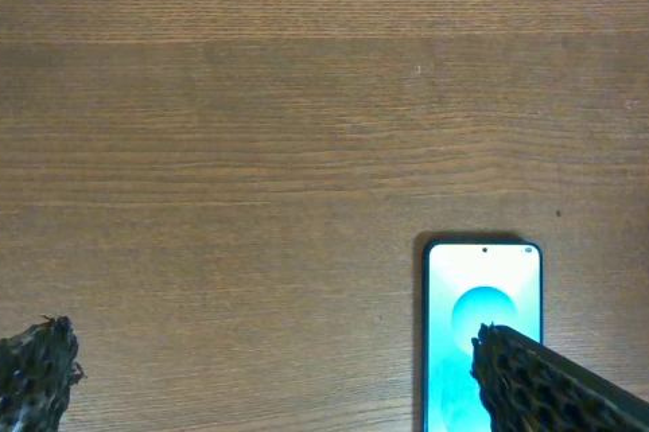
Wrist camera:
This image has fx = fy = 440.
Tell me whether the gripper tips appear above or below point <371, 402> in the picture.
In the picture, the gripper tips are above point <371, 402>.

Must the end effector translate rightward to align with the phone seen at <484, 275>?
yes

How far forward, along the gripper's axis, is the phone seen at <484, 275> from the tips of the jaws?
15.5 cm from the fingertips.

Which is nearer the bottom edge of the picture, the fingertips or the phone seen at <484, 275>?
The fingertips are nearer the bottom of the picture than the phone seen at <484, 275>.

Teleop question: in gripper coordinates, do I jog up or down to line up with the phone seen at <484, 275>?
Move the gripper down.

